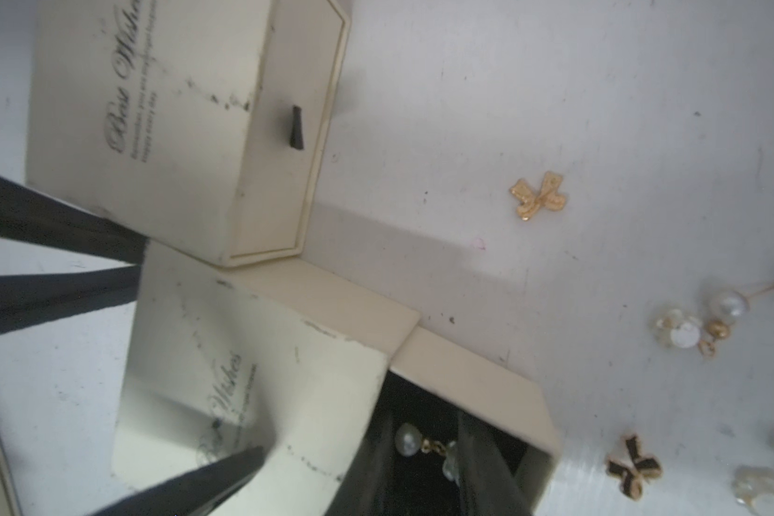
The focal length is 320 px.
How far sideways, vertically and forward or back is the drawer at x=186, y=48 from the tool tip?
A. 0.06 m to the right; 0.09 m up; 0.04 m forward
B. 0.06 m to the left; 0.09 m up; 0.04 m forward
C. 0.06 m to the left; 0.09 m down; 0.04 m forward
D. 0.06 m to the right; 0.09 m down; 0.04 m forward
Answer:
B
